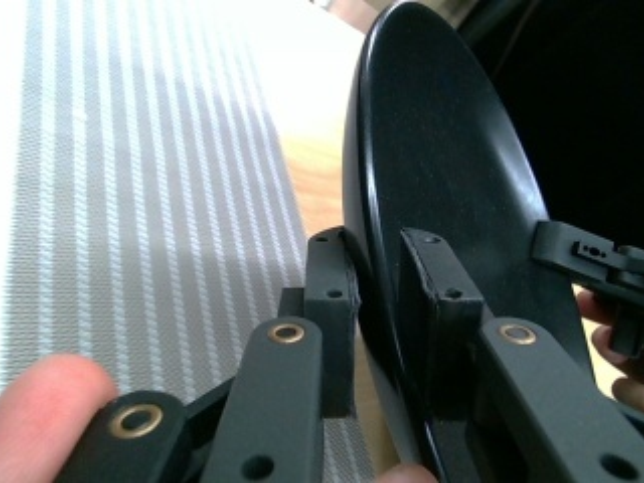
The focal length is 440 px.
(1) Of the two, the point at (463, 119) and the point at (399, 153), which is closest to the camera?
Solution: point at (399, 153)
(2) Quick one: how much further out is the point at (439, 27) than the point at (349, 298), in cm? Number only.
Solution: 11.4
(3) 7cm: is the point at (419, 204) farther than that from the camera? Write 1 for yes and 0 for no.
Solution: 1
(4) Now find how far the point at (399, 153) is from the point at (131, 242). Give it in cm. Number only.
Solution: 12.3
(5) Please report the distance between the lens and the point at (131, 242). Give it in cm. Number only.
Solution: 19.7
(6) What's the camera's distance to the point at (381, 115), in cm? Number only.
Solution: 17.2
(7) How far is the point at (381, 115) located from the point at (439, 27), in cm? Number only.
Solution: 5.7
